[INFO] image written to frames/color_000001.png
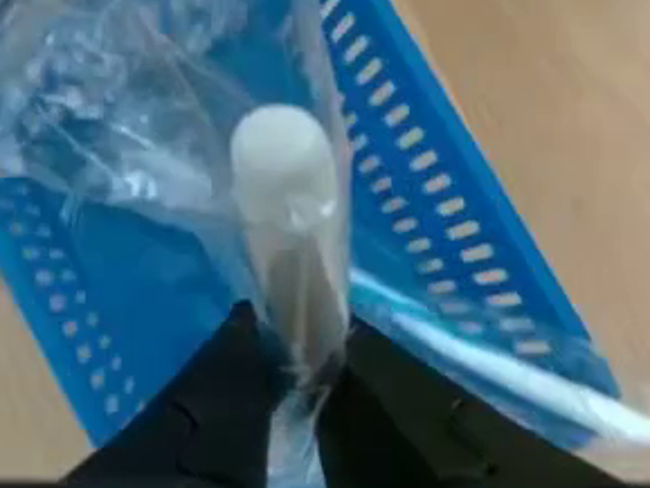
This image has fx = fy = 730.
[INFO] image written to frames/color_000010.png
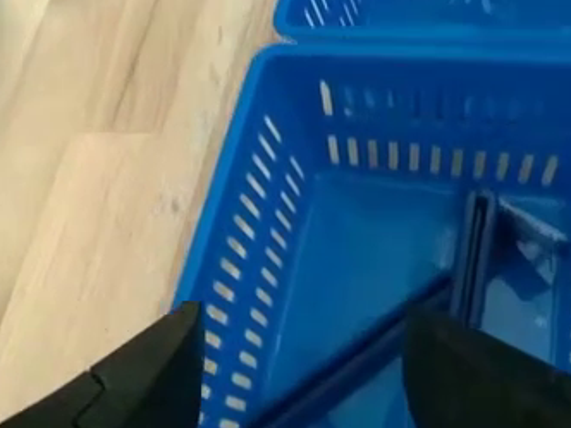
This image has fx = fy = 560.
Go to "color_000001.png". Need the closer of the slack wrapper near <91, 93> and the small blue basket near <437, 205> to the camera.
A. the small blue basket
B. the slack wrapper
B.
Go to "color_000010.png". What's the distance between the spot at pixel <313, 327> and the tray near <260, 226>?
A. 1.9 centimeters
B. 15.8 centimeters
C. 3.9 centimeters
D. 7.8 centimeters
C.
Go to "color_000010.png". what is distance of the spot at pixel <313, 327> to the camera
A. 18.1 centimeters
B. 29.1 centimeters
A.
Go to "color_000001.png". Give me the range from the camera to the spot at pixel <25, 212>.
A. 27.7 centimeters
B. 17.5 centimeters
B.
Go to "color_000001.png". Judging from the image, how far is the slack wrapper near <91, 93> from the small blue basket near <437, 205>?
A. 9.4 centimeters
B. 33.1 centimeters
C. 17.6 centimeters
A.
